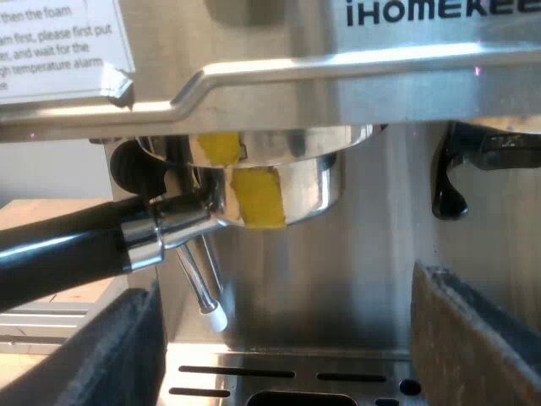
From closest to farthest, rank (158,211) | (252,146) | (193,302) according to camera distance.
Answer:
(252,146)
(158,211)
(193,302)

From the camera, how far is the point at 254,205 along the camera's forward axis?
7.43 inches

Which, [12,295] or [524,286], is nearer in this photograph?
[12,295]

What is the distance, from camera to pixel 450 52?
115mm

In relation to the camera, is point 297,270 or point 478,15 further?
point 297,270

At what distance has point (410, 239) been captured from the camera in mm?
266

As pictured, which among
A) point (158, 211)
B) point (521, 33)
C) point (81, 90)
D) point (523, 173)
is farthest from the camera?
point (523, 173)

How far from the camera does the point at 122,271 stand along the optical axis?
0.193 metres

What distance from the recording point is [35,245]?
176mm

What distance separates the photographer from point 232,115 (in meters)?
0.132

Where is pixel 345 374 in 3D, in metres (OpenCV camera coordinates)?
(0.037, 0.088, 0.283)

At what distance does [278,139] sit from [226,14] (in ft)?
0.156

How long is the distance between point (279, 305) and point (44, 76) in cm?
19.4

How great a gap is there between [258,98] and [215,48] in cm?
1.5

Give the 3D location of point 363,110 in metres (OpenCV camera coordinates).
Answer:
(0.021, -0.025, 0.126)

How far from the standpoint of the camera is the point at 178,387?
28.8 centimetres

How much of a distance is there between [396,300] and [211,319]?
0.103 meters

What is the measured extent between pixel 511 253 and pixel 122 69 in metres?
0.213

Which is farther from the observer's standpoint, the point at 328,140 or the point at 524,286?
the point at 524,286

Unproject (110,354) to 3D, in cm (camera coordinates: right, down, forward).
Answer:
(-2.7, 2.3, 8.2)

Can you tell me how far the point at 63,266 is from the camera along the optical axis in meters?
0.181

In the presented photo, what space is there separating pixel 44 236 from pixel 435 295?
13.6 cm

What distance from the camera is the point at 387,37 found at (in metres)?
0.117
